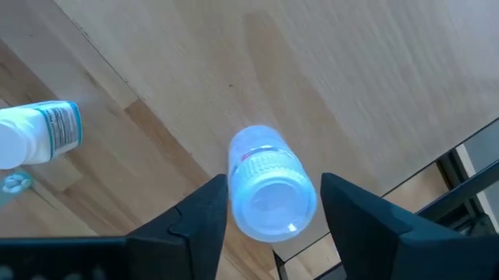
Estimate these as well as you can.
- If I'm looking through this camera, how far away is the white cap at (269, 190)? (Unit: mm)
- 87 millimetres.
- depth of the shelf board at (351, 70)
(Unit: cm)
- 14.2 centimetres.
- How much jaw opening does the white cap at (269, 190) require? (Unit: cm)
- 2.9 centimetres.
